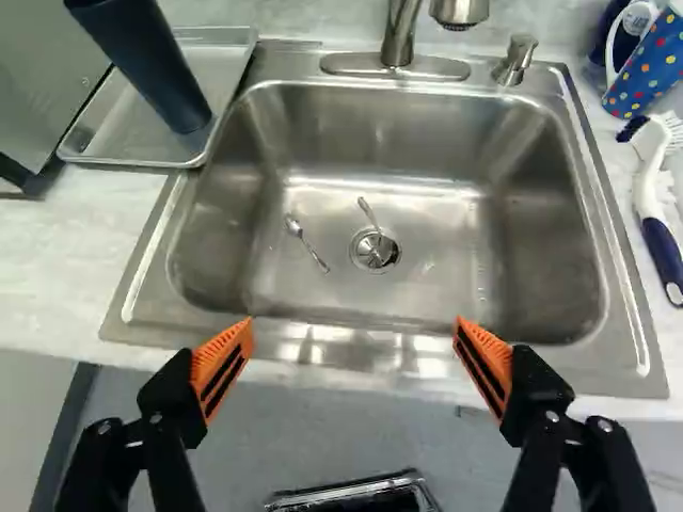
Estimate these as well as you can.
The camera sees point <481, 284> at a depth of 39.3 cm.
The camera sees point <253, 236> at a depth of 43.3 cm.
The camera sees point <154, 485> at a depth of 8.1 cm.
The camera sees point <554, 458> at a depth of 8.7 cm.
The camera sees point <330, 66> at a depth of 44.0 cm.
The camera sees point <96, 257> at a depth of 32.3 cm.
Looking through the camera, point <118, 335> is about 28.8 cm away.
